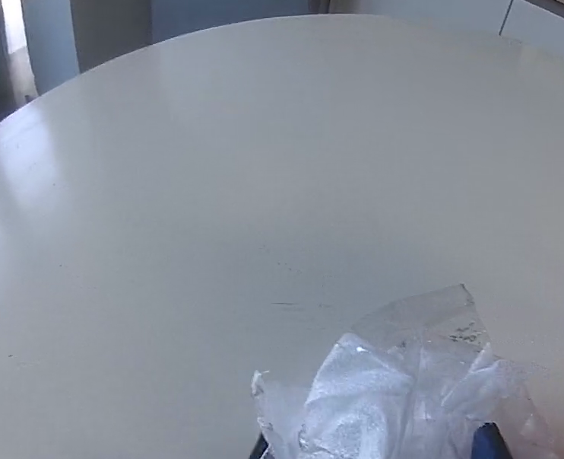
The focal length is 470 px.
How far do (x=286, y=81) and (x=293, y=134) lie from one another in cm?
5.7

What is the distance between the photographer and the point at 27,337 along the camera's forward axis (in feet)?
0.45

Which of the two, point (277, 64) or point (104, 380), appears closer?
point (104, 380)

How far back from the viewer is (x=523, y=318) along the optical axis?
5.80 inches

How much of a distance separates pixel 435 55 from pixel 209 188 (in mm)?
212

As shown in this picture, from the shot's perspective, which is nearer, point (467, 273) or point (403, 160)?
point (467, 273)

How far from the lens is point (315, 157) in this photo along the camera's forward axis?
20.8 centimetres

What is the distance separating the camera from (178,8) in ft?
3.62

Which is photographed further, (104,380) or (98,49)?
(98,49)

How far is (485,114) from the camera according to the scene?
25.2cm

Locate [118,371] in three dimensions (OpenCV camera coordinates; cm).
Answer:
(-5.1, 4.0, 13.1)

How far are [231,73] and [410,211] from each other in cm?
14.6

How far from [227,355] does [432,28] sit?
332 mm

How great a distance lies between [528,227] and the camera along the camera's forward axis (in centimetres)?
18.3

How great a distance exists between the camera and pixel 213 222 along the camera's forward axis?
0.578 ft

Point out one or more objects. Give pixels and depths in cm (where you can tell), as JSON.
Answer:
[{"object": "crumpled clear plastic wrap", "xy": [388, 424]}, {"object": "round white table", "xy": [220, 188], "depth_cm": 19.1}]

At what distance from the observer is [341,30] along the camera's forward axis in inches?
12.95

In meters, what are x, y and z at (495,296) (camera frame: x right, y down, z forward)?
(0.076, 0.023, 0.154)
